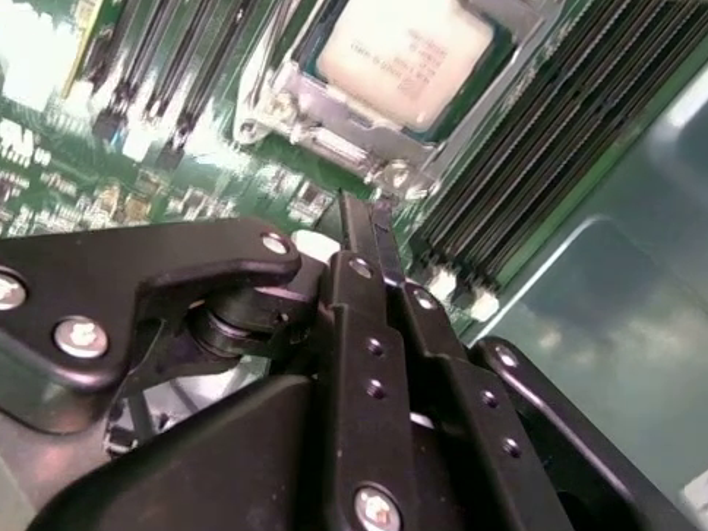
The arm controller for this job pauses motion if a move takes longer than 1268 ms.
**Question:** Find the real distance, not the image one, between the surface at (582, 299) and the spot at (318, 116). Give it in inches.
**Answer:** 4.3

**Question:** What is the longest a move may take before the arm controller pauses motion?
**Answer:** A move may take up to 1268 ms before motion is paused.

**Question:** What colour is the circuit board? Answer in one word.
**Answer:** Green

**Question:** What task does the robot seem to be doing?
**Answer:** It seems to be working around the processor socket on a computer motherboard.

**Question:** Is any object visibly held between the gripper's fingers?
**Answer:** No, no object can be seen held between the gripper's fingers.

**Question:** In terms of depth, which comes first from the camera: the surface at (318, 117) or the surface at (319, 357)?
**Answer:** surface at (319, 357)

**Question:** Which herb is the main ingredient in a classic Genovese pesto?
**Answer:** Basil

